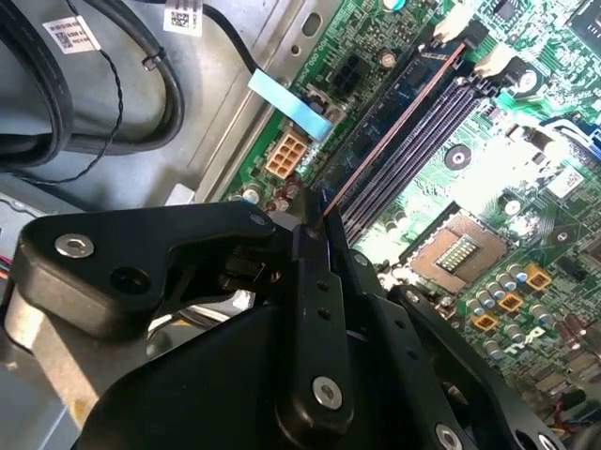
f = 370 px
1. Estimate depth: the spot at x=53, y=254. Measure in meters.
0.064
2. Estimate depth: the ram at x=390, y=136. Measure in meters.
0.153
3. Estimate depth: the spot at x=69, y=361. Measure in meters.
0.062
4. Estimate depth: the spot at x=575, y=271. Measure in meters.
0.196
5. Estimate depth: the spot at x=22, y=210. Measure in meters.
0.134
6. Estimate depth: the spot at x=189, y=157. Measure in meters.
0.185
